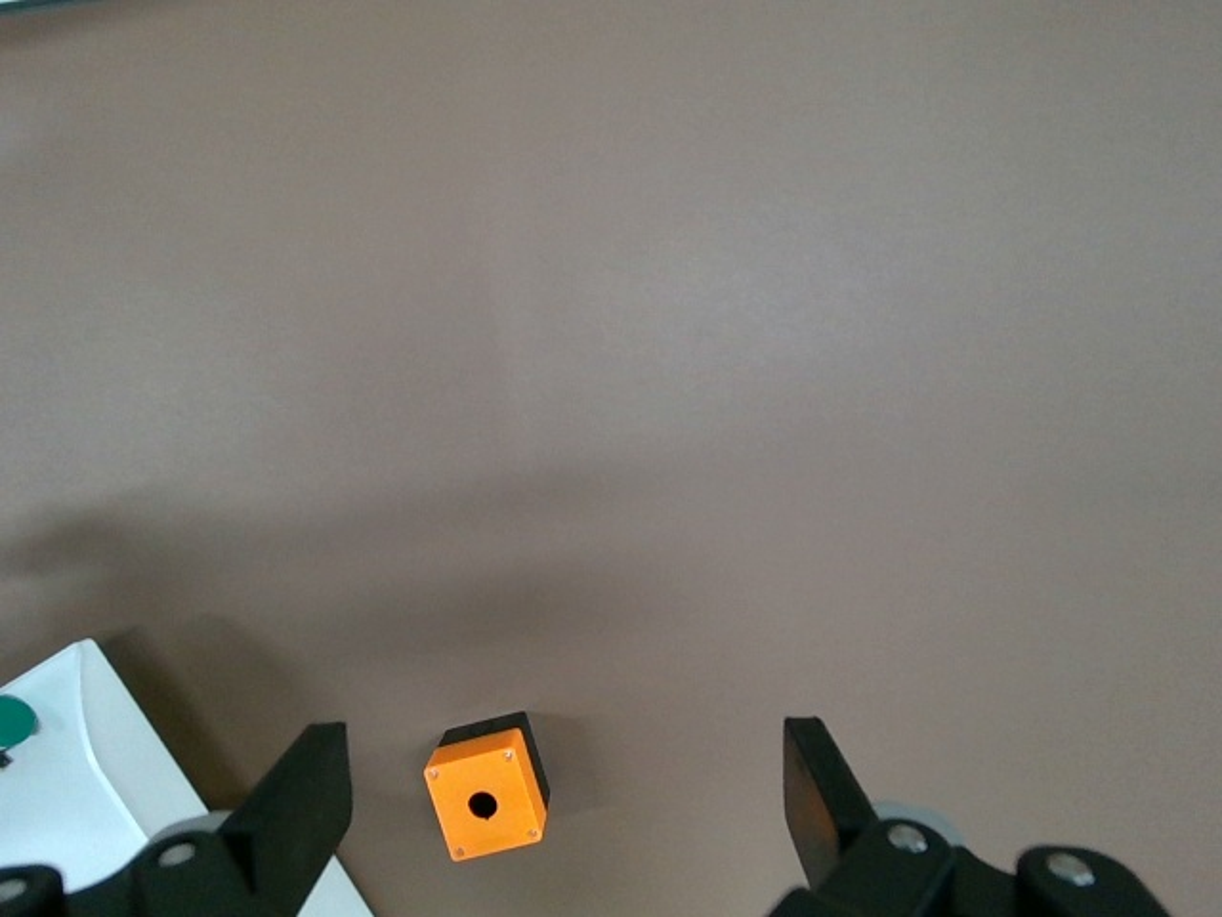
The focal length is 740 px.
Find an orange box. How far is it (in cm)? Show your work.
Location: (489, 788)
Edges: (471, 726), (502, 850)
Size in the image = sqrt((502 - 471)^2 + (850 - 726)^2) = 128 px
Real size: about 9.6 cm
Depth = focal length * real size / size in the image = 740 * 9.6 / 128 = 55.5 cm
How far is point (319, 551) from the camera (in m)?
0.604
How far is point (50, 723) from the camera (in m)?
0.537
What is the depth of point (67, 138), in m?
0.570
